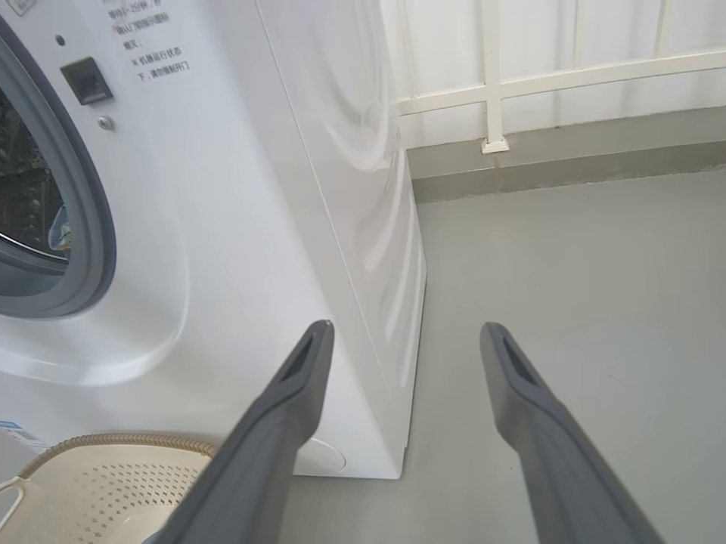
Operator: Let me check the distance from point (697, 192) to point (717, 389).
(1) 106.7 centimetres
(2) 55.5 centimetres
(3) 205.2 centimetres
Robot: (2) 55.5 centimetres
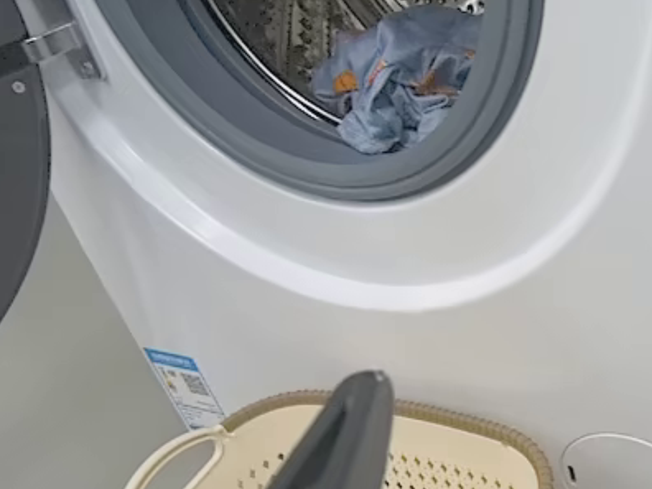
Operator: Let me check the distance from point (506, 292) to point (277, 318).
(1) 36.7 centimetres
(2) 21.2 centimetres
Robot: (2) 21.2 centimetres
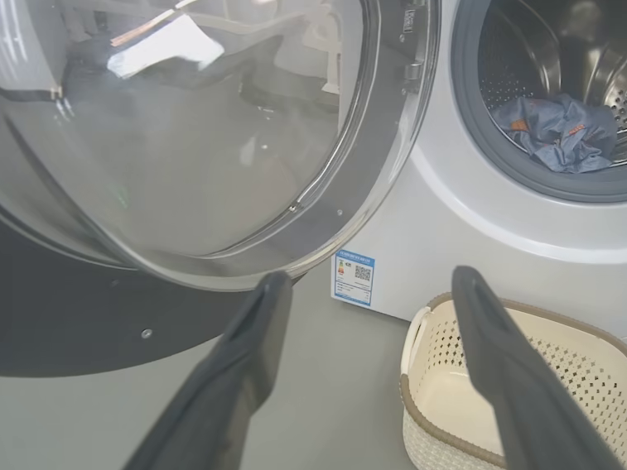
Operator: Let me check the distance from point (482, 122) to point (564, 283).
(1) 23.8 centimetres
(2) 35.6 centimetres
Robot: (1) 23.8 centimetres
